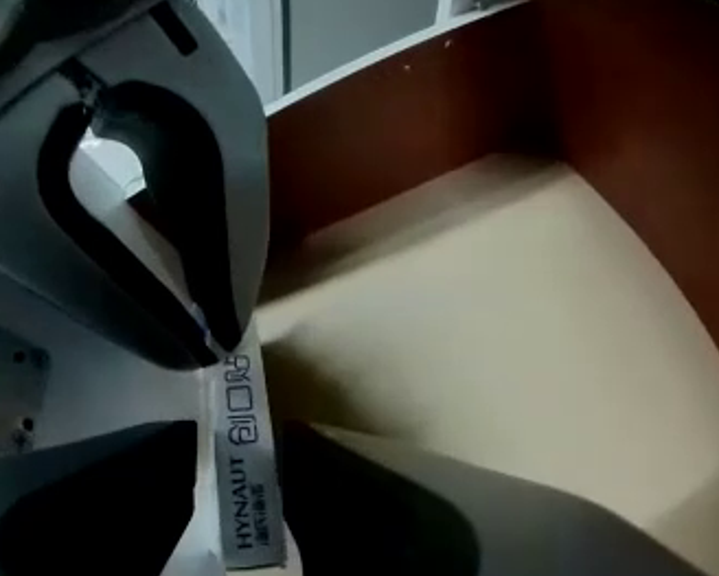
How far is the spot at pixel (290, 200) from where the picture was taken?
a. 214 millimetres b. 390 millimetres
a.
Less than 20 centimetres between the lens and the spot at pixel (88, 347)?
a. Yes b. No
a.
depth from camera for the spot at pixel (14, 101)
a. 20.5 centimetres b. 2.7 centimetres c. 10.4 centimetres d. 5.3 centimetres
d.
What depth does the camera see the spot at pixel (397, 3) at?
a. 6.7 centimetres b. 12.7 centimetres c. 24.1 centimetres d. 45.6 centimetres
d.
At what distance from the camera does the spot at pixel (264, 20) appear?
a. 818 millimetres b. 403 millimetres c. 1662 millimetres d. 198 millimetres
b.
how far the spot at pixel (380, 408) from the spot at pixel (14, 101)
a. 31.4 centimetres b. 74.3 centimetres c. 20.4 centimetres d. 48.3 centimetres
c.
